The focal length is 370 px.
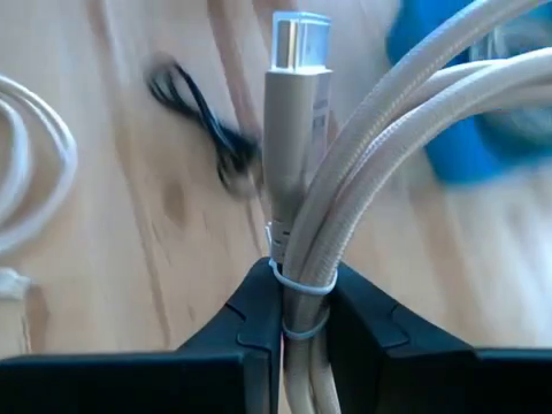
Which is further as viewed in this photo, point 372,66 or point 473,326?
point 372,66

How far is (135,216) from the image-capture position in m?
0.278

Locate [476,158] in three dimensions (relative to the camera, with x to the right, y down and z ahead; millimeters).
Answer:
(155, -38, 289)

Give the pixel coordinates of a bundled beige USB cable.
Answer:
[399,150]

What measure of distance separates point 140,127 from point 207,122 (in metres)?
0.054

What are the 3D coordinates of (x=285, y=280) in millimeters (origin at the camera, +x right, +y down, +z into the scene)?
(2, 17, 87)

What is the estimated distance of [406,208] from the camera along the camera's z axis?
0.331 meters

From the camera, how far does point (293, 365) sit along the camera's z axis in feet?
0.293

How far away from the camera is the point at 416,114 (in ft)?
0.264

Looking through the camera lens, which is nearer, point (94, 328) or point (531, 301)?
point (94, 328)

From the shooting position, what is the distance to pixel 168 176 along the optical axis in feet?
0.958

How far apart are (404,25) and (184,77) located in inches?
7.96

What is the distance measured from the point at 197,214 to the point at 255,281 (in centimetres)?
21.0

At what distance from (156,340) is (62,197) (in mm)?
124

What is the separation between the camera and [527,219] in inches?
14.07

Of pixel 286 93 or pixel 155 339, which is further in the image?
pixel 155 339

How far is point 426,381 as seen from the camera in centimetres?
4.7

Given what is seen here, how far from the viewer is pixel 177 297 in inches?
10.61
